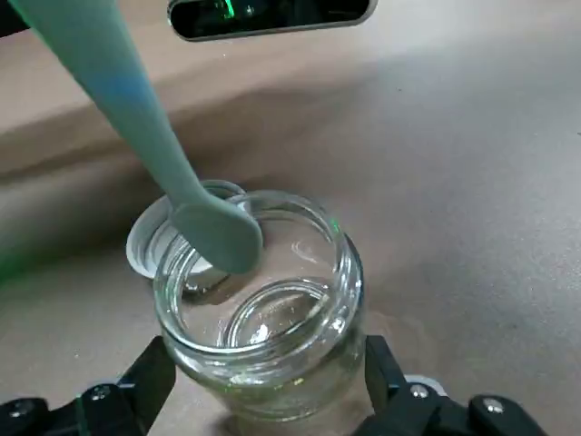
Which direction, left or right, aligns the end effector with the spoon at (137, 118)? Left.
